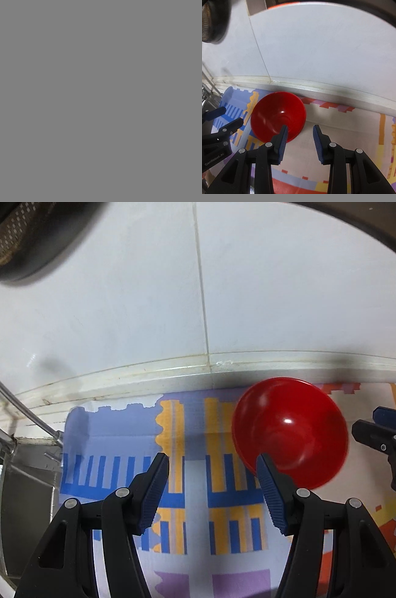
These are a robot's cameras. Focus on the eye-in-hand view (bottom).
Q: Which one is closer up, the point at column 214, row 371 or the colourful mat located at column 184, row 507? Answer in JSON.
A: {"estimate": "colourful mat located at column 184, row 507"}
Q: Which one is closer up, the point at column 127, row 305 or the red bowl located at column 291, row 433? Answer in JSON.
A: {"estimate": "point at column 127, row 305"}
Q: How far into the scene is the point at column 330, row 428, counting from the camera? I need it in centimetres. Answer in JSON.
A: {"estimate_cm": 16.0}
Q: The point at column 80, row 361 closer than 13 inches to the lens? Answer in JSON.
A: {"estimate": true}
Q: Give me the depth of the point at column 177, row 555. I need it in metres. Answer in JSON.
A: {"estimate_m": 0.148}
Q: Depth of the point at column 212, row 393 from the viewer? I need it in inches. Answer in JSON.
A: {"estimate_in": 9.9}
